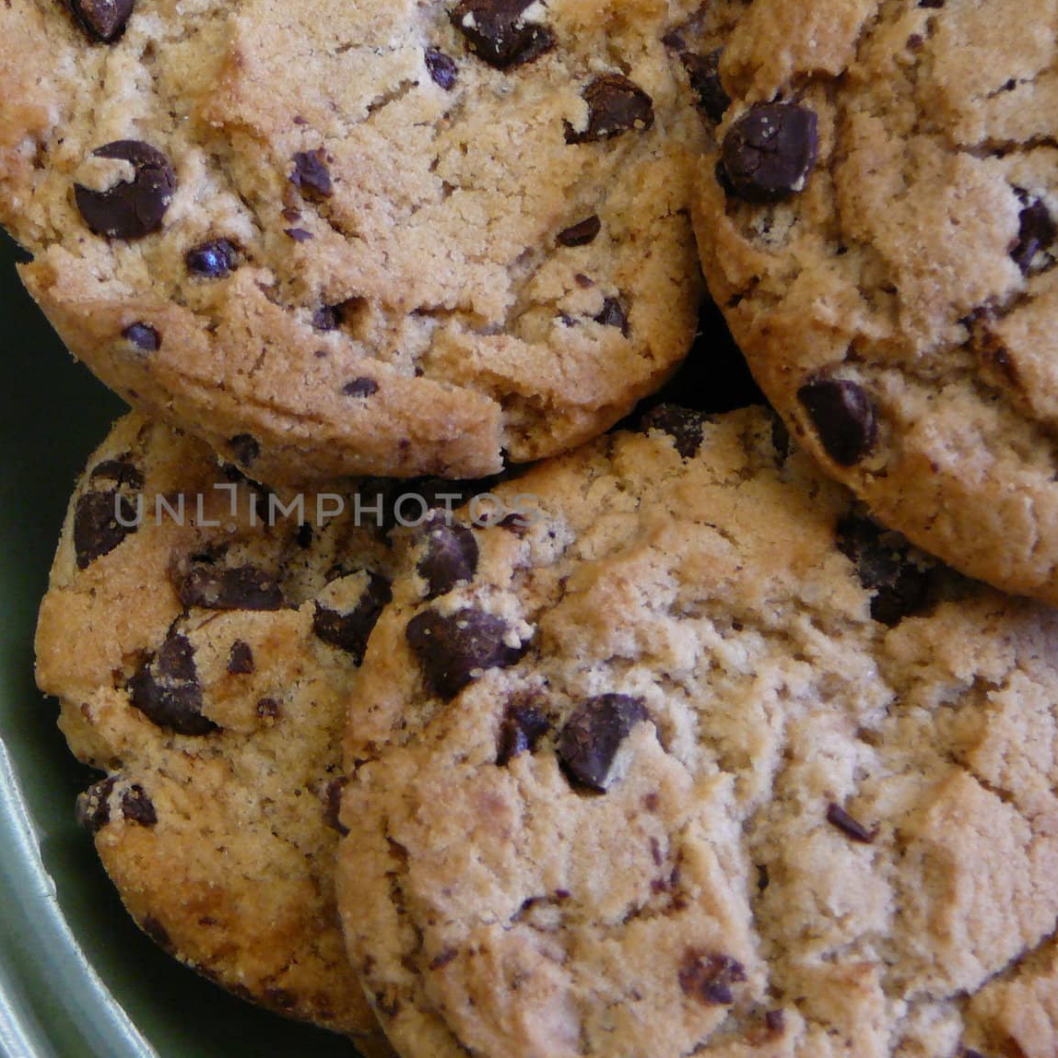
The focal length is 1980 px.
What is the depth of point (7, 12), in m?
0.161
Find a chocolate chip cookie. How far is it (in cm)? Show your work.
Pixel: (213, 708)
Opposite edges: (165, 429), (266, 1004)
Apparent span = √((266 − 165)² + (1004 − 429)²) = 584 px
Real span ≈ 5.0 cm
Depth = focal length × real span / apparent span = 1980 × 5.0 / 584 = 17.0 cm
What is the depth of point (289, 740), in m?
0.167
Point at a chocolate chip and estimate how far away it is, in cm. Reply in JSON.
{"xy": [460, 649], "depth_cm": 15.3}
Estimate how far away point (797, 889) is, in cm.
14.9
